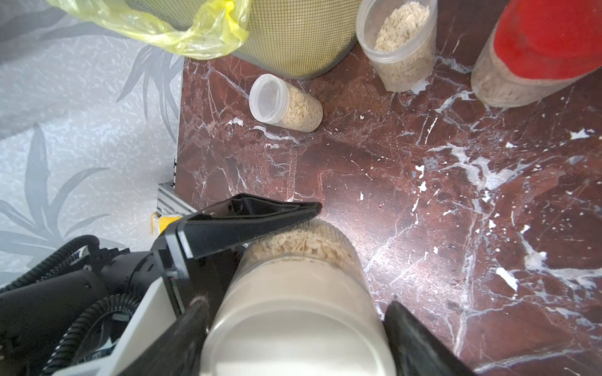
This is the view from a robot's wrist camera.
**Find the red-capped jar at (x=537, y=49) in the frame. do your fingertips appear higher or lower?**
Lower

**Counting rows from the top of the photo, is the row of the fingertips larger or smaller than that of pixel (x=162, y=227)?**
Larger

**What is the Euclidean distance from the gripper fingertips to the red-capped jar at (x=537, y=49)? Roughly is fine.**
About 21 centimeters

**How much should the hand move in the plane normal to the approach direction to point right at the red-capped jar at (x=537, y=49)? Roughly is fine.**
Right 15 centimeters, then up 10 centimeters

